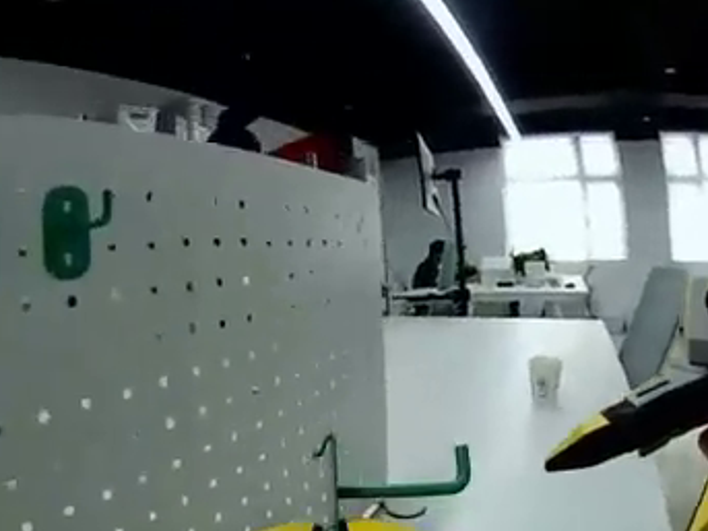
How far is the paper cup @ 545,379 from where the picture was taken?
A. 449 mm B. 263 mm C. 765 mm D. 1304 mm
C

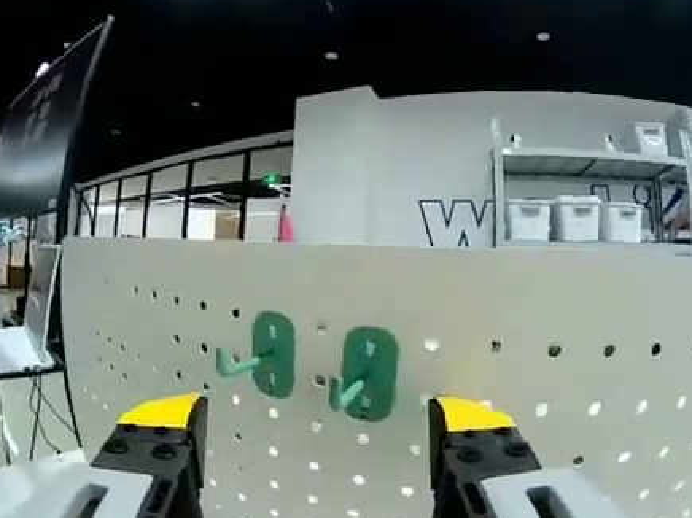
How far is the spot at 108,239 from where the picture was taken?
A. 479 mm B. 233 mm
B

